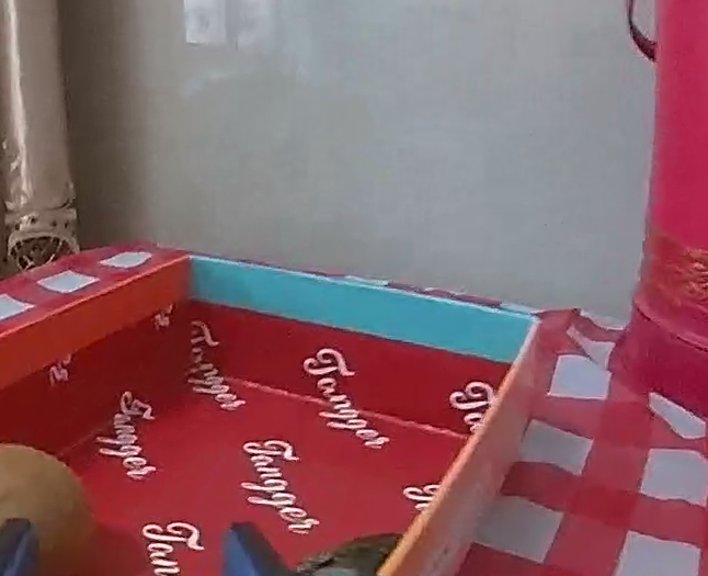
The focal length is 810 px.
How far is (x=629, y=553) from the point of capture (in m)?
0.267

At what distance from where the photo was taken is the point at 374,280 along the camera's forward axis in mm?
577

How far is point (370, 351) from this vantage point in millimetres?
350

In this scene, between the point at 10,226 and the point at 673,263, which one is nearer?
the point at 673,263

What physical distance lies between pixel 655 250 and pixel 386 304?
15.5 centimetres

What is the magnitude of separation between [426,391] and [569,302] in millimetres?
223

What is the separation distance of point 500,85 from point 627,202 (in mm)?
110

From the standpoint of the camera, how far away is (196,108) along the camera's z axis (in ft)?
2.038

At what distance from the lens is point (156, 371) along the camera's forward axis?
356 mm

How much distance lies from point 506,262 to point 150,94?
311 mm

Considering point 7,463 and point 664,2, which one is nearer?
point 7,463

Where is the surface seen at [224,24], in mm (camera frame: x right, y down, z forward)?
(-91, -200, 594)

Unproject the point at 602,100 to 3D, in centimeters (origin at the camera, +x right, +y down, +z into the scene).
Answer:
(16.3, -11.8, 49.7)

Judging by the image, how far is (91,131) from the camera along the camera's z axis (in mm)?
667

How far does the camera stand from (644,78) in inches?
18.94

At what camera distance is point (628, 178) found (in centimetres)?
50.0

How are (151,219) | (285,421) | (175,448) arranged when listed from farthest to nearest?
1. (151,219)
2. (285,421)
3. (175,448)
